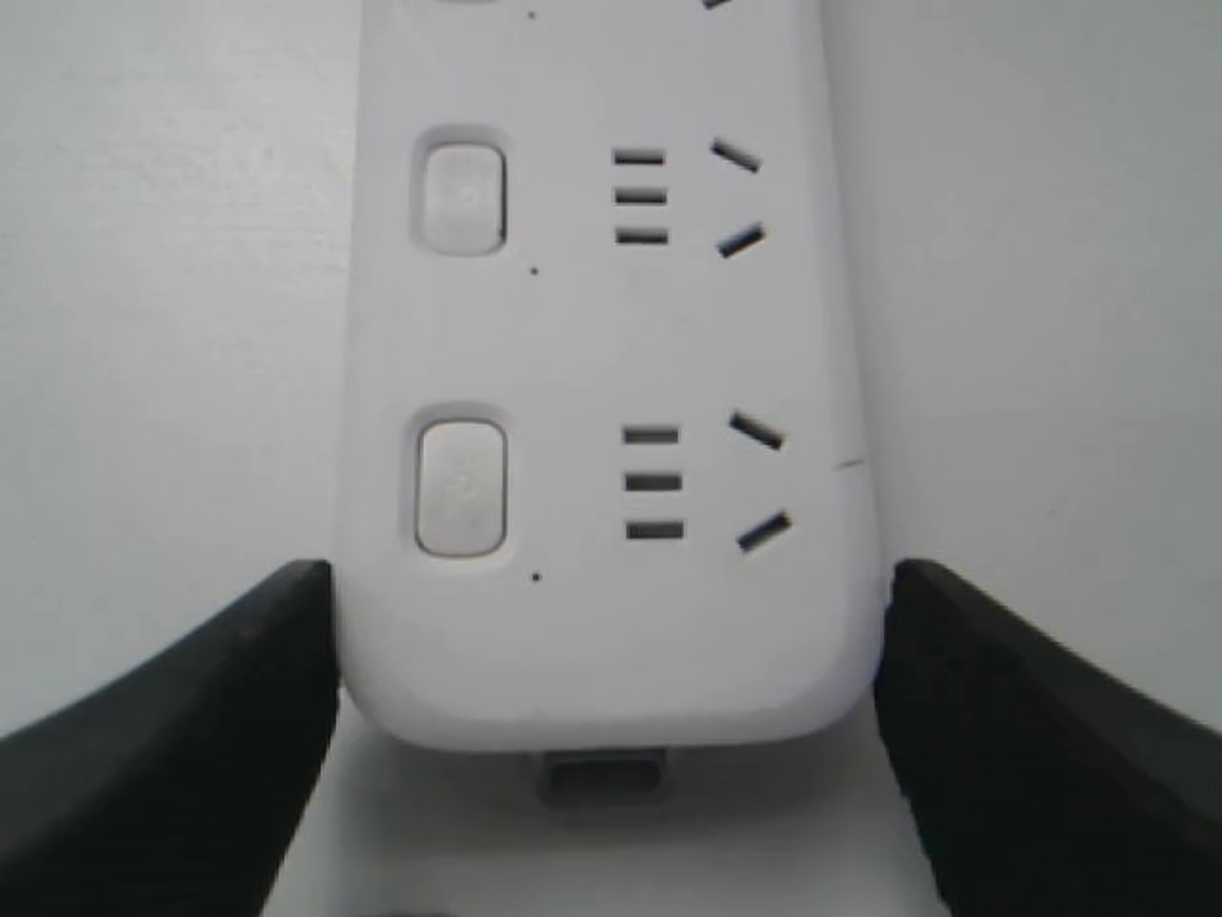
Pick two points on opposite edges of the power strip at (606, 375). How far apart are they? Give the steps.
True span ≈ 7.0 cm
Edges: (350, 375), (856, 375)
Span in the image = 856 − 350 = 506 px
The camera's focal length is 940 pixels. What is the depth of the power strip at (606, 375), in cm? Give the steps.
Distance = focal length × true span / span in the image = 940 × 7.0 / 506 = 13.0 cm
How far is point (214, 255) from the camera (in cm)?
16.1
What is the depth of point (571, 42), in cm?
14.6
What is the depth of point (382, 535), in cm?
12.0
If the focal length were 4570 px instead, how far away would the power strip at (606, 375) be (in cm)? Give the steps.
Distance = focal length × true span / span in the image = 4570 × 7.0 / 506 = 63.2 cm
